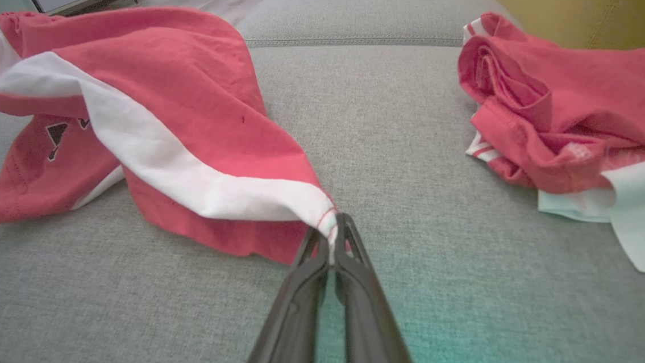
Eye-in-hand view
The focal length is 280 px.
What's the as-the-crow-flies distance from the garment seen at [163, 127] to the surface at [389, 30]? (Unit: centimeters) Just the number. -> 44.2
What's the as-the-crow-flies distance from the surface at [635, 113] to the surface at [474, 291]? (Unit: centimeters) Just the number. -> 14.0
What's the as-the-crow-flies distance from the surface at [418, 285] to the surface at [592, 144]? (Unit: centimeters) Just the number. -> 10.0
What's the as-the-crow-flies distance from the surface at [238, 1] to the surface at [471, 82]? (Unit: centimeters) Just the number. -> 249.3
